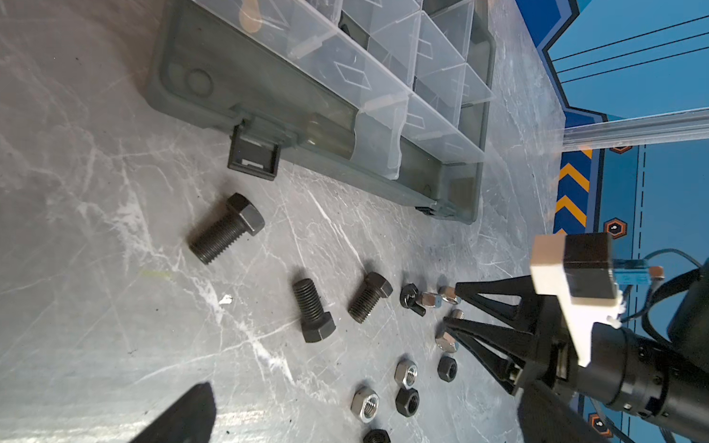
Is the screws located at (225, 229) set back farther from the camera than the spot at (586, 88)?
no
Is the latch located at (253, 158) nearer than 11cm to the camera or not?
no
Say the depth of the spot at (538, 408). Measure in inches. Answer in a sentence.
From the viewpoint of this photo, the spot at (538, 408) is 3.5in away.
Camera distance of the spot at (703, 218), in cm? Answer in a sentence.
From where the picture was taken, the spot at (703, 218) is about 60.6cm away.
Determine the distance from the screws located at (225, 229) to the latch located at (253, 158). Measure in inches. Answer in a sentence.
The 3D distance between the screws located at (225, 229) and the latch located at (253, 158) comes to 1.7in.
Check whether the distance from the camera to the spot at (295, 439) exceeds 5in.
yes
